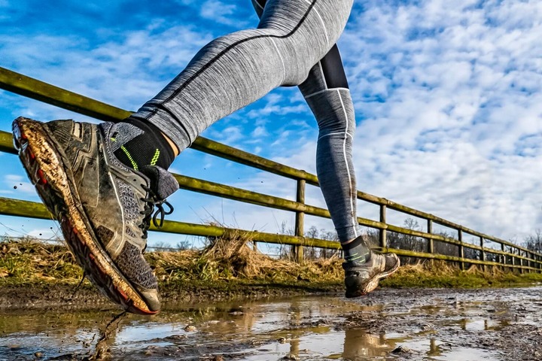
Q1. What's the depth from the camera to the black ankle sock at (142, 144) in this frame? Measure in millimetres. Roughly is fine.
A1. About 932 mm from the camera.

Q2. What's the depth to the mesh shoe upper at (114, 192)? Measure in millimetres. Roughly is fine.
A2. Estimated at 916 mm.

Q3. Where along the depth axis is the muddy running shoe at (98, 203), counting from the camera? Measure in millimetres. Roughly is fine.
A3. 909 mm.

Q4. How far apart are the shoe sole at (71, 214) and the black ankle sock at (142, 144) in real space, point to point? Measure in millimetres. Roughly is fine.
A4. Approximately 130 mm.

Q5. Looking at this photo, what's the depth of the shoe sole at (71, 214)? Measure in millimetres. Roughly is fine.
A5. The shoe sole at (71, 214) sits about 891 mm away.

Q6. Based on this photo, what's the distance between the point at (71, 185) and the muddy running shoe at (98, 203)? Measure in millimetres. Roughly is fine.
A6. Straight line: 42 mm.

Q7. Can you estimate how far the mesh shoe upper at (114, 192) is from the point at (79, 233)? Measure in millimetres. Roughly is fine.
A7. About 69 mm, straight-line.

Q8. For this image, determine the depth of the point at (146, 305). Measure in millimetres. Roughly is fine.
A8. Around 933 mm.

